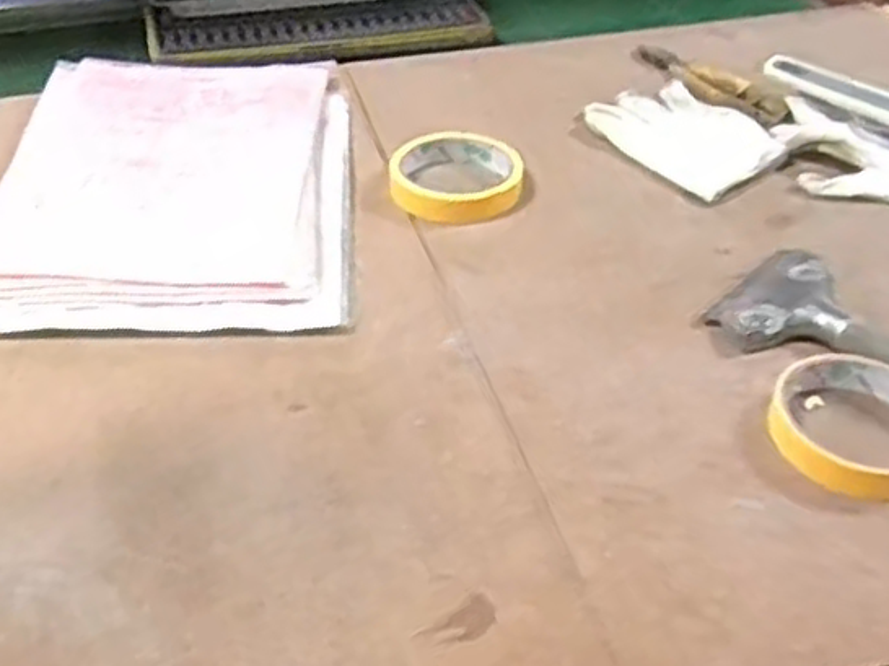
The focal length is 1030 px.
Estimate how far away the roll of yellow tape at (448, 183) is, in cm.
73.8
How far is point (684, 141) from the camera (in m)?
0.78
